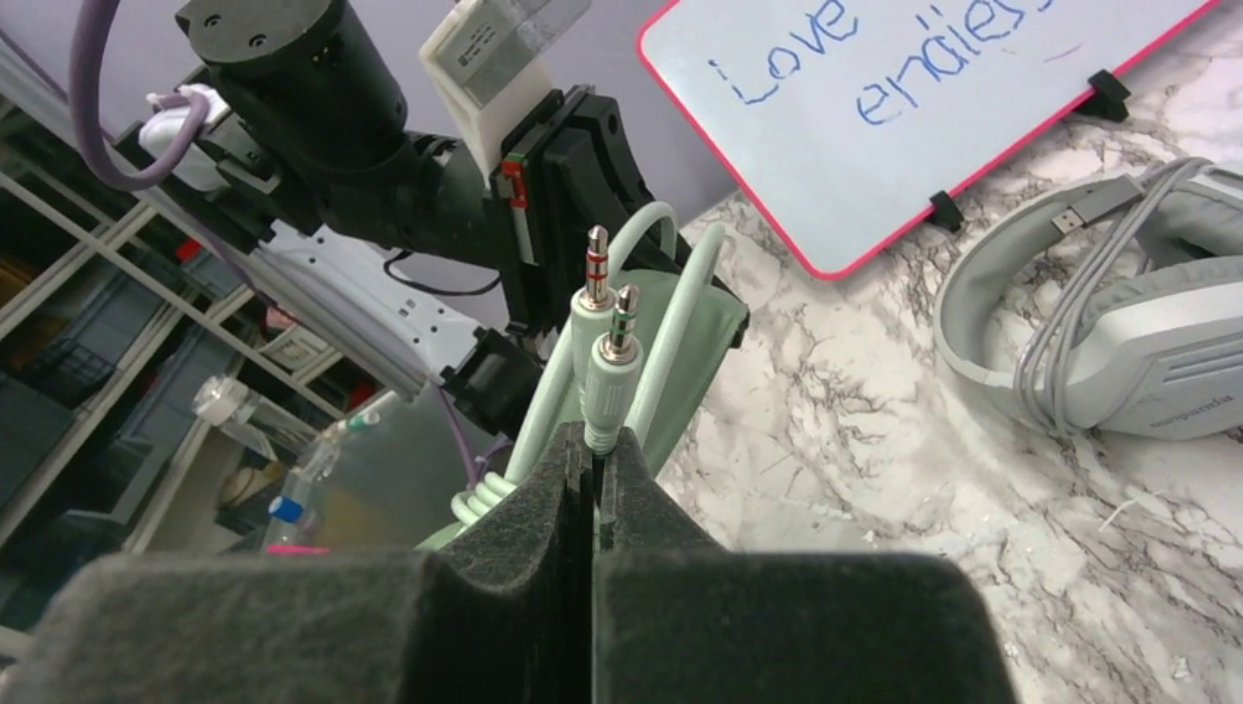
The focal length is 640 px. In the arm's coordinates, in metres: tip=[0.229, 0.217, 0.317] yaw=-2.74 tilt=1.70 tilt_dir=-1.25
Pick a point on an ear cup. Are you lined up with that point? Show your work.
Ear cup: at (1210, 272)
Where the gripper would land if it went straight down: below the picture
Error right in the picture ≈ 0.209 m
Error up in the picture ≈ 0.150 m
Picture right, in the arm's axes = (cos(yaw), sin(yaw)) = (cos(-2.74), sin(-2.74)) = (-0.920, -0.391)
Picture up, in the arm's axes = (-sin(yaw), cos(yaw)) = (0.391, -0.920)
Move = error right * picture right + error up * picture up = 0.209 * (-0.920, -0.391) + 0.150 * (0.391, -0.920) = (-0.134, -0.220) m
Target = tip + move = (0.229, 0.217) + (-0.134, -0.220) = (0.095, -0.003) m
Distance to move = sqrt((-0.134)^2 + (-0.220)^2) = 0.258 m
Lined up (within 0.02 m)? 0.258 >= 0.02, so no
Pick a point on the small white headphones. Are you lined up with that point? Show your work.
Small white headphones: at (1132, 355)
Where the gripper would land if it went straight down: below the picture
Error right in the picture ≈ 0.166 m
Error up in the picture ≈ 0.132 m
Picture right, in the arm's axes = (cos(yaw), sin(yaw)) = (cos(-2.74), sin(-2.74)) = (-0.920, -0.391)
Picture up, in the arm's axes = (-sin(yaw), cos(yaw)) = (0.391, -0.920)
Move = error right * picture right + error up * picture up = 0.166 * (-0.920, -0.391) + 0.132 * (0.391, -0.920) = (-0.101, -0.186) m
Target = tip + move = (0.229, 0.217) + (-0.101, -0.186) = (0.128, 0.031) m
Distance to move = sqrt((-0.101)^2 + (-0.186)^2) = 0.212 m
Lined up (within 0.02 m)? 0.212 >= 0.02, so no
